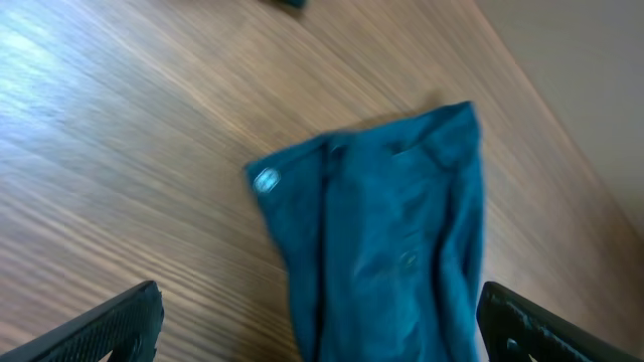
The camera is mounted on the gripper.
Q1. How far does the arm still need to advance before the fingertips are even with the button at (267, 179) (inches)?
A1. About 8in.

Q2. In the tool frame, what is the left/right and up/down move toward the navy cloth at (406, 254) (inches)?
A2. It's 4in right and 7in down.

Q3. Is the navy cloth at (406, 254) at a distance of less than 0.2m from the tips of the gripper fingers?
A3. No

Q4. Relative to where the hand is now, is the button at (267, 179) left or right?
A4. It's left for the button at (267, 179).

